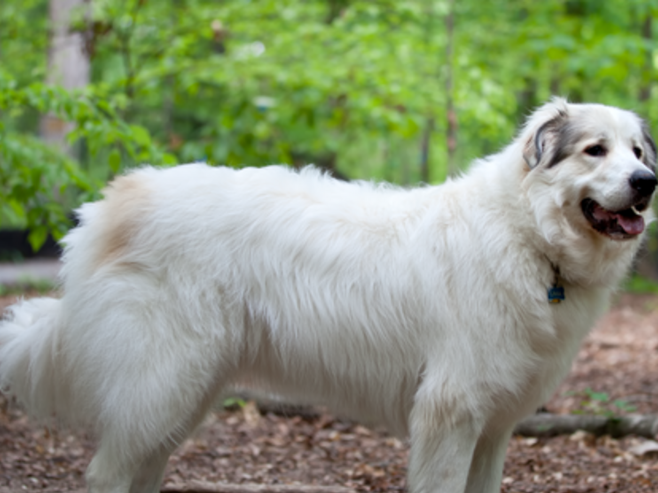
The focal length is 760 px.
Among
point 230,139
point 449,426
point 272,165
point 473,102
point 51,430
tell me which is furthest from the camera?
point 473,102

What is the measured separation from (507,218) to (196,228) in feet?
4.19

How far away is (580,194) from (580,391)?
2852 millimetres

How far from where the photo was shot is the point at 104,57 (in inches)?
396

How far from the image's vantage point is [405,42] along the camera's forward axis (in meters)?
10.5

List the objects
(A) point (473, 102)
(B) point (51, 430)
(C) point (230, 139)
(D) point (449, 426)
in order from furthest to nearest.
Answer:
(A) point (473, 102) > (C) point (230, 139) > (B) point (51, 430) > (D) point (449, 426)

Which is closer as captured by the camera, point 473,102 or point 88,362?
point 88,362

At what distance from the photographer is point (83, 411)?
3.22 metres

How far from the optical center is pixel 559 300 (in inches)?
119

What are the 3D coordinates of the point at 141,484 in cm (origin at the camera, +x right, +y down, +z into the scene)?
(-81, 103, 332)

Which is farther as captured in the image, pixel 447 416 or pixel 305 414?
pixel 305 414

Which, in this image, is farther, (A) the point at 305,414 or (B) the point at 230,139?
(B) the point at 230,139

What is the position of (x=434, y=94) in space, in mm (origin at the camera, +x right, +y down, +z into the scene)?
(1424, -2047, 10216)

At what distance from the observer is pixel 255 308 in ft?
10.4

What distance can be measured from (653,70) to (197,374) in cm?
858

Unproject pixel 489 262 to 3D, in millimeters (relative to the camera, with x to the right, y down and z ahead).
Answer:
(643, 65, 3031)

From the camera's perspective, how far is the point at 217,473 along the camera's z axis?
4.22m

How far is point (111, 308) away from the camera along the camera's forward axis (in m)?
3.07

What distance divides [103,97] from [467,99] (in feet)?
19.8

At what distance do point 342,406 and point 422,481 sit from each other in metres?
0.51

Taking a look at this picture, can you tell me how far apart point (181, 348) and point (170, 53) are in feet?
20.0

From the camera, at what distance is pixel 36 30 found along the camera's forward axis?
8803 mm

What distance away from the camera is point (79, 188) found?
519 centimetres
